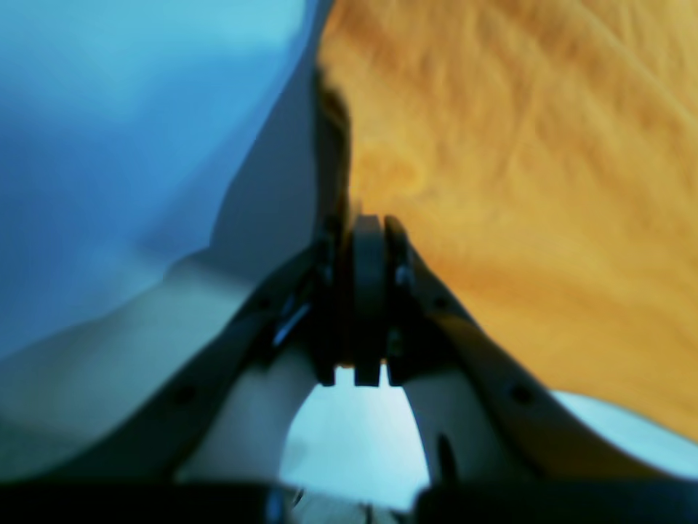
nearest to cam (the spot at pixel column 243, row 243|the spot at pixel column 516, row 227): spot at pixel column 243, row 243
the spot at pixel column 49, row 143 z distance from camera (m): 0.116
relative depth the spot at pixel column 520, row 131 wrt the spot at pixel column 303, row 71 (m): 0.026
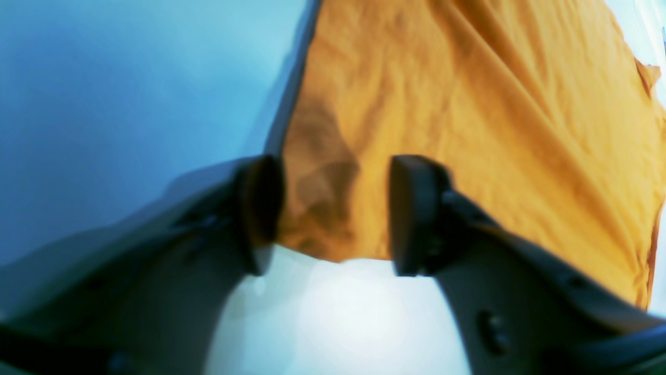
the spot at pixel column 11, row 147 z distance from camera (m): 0.077
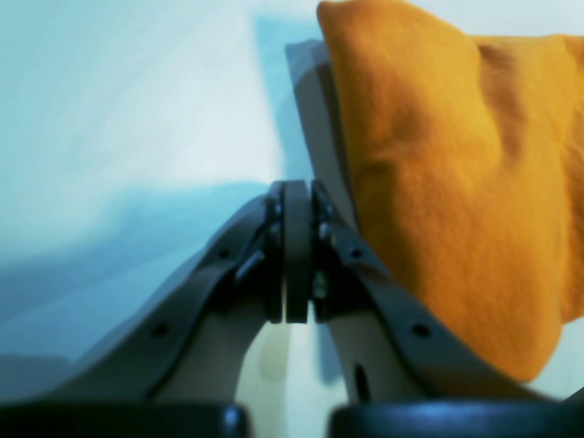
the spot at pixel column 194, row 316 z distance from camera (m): 0.065
